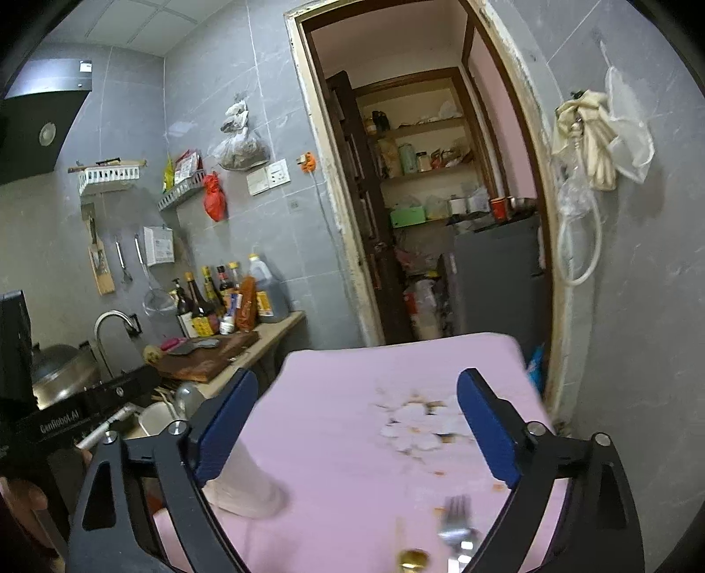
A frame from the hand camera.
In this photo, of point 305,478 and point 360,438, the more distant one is point 360,438.
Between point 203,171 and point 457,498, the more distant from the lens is point 203,171.
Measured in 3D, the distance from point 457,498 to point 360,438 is 16.8 centimeters.
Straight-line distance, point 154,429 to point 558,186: 111.1 centimeters.
